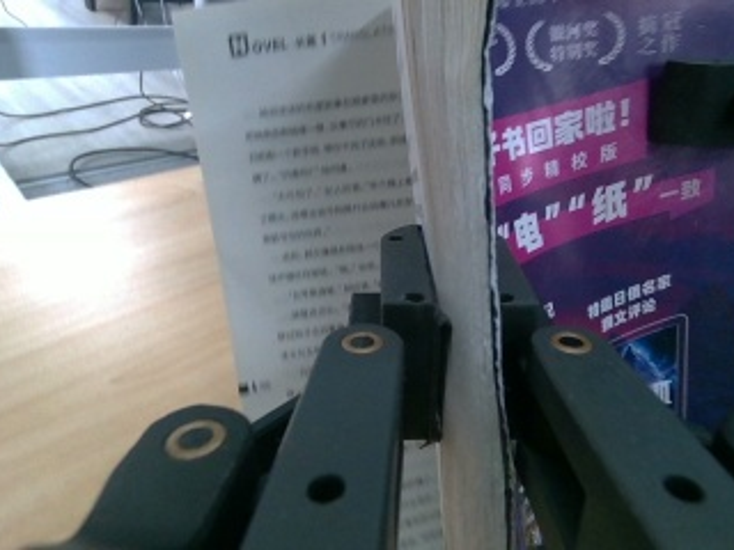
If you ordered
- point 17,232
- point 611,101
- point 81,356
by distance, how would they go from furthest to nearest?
point 17,232 → point 81,356 → point 611,101

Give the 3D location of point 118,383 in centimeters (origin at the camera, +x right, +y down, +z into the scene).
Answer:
(-13.1, 5.8, 27.2)

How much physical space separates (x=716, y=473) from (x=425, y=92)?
2.53 inches

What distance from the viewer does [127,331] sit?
30.3 cm

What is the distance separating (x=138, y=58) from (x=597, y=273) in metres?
1.83

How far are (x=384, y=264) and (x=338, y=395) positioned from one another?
1.46 inches

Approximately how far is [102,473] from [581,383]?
0.775 feet

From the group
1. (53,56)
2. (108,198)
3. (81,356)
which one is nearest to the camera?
(81,356)

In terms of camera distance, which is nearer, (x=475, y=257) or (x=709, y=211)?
(x=475, y=257)

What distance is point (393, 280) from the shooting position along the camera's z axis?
0.09 metres

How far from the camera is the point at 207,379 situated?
281 millimetres

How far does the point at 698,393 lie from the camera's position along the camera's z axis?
0.563ft

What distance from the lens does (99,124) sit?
1.82m

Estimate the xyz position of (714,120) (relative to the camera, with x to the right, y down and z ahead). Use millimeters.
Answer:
(98, -44, 132)

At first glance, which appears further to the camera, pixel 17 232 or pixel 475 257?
pixel 17 232

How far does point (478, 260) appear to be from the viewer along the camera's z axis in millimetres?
76

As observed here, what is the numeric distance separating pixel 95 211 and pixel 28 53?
144.0cm

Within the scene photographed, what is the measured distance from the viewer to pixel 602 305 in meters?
0.15

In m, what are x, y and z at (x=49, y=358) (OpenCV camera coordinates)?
(-0.171, 0.045, 0.281)

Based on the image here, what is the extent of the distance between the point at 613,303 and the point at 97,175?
1682 millimetres

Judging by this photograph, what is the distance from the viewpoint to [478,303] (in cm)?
7.6

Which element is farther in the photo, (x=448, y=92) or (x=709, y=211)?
(x=709, y=211)

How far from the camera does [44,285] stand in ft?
1.07
